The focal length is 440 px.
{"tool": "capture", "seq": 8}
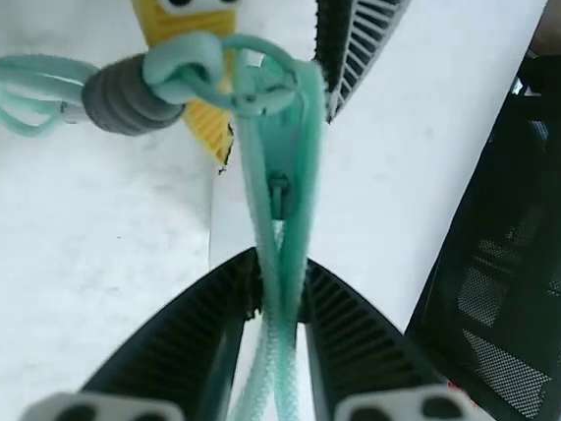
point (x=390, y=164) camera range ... 414 mm
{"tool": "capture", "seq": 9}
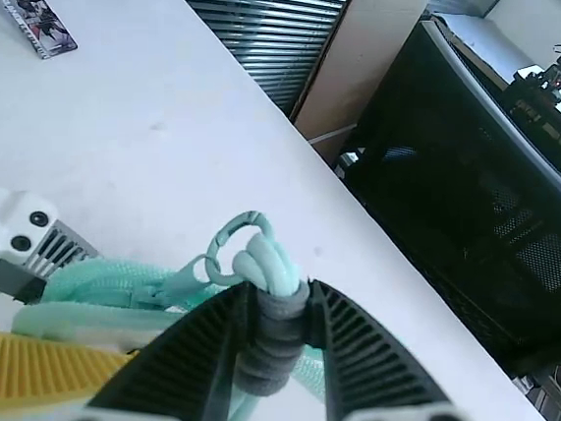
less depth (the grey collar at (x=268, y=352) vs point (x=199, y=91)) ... The grey collar at (x=268, y=352)
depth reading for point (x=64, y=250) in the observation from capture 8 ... 255 mm
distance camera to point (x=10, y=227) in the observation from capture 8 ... 234 mm
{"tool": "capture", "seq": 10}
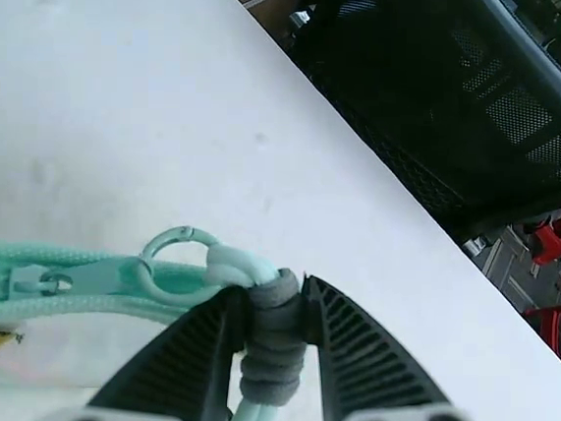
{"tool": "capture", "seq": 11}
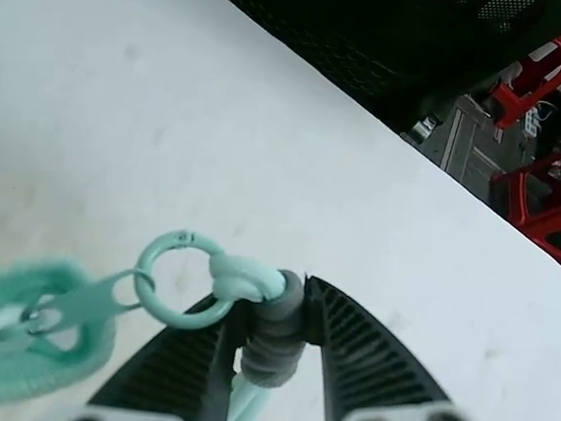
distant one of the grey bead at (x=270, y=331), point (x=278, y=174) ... Point (x=278, y=174)
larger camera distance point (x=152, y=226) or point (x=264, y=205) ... Point (x=264, y=205)
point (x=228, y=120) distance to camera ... 393 mm
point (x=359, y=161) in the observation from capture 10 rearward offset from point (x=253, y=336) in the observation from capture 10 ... 375 mm
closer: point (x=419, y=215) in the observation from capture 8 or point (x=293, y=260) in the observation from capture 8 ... Point (x=293, y=260) in the observation from capture 8
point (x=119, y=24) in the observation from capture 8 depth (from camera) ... 236 mm
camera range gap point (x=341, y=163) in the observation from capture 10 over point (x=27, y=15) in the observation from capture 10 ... 106 mm
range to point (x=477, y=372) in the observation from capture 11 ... 435 mm
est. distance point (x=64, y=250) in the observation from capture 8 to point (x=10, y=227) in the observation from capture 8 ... 30 mm
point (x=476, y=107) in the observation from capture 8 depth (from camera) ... 473 mm
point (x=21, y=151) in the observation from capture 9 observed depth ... 393 mm
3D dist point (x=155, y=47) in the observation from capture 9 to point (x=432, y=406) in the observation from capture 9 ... 584 mm
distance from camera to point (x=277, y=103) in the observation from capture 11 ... 427 mm
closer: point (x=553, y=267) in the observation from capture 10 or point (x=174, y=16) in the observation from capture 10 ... Point (x=174, y=16) in the observation from capture 10
